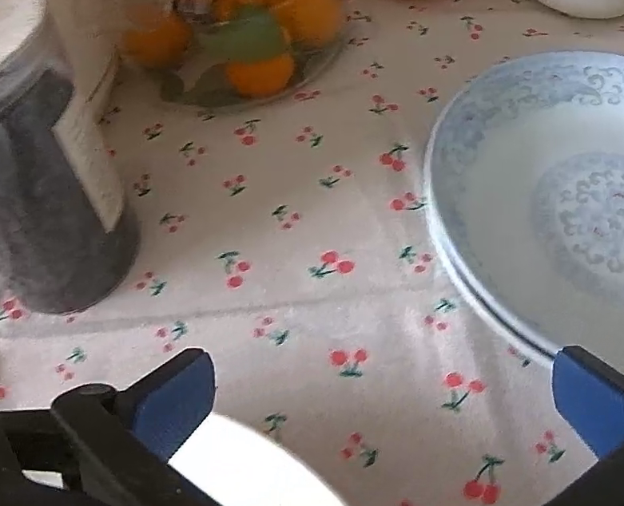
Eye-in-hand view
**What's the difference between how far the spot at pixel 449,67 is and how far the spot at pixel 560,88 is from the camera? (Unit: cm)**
5.9 cm

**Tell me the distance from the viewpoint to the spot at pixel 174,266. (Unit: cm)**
26.0 cm

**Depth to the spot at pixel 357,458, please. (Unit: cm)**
20.3 cm

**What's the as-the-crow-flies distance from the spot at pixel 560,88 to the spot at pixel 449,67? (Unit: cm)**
7.8 cm

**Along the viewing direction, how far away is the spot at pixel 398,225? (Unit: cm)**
26.0 cm

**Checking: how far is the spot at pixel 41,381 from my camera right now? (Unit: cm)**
23.1 cm

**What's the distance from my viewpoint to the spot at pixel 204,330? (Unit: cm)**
23.9 cm

